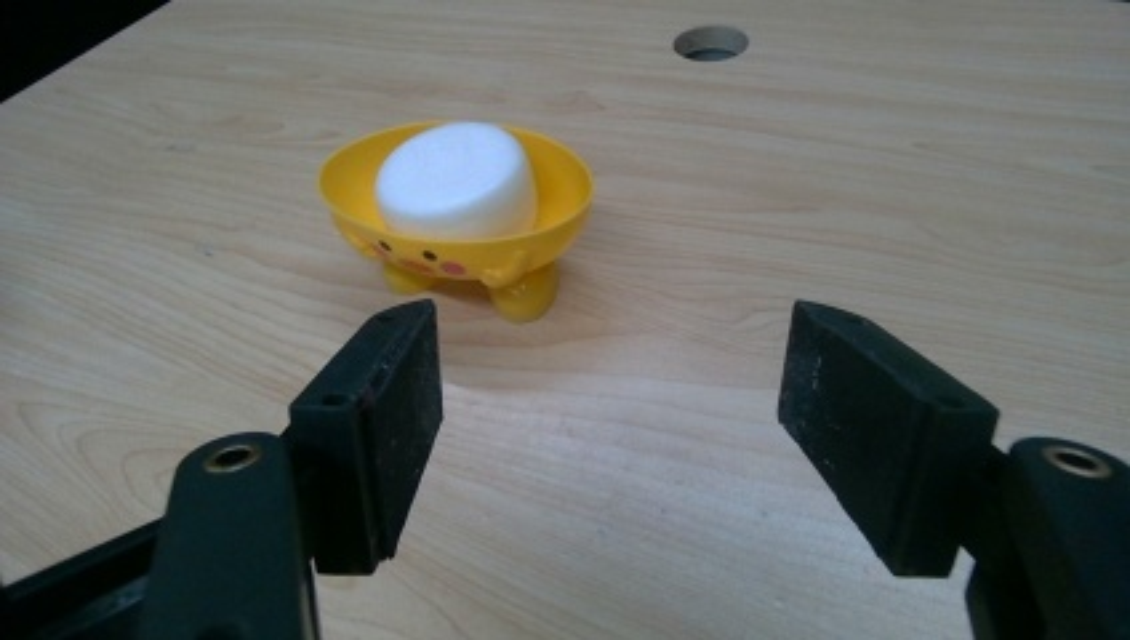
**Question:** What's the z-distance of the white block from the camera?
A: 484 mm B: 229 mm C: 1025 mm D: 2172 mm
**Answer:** B

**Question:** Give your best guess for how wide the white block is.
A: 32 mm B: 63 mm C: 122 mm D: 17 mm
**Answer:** B

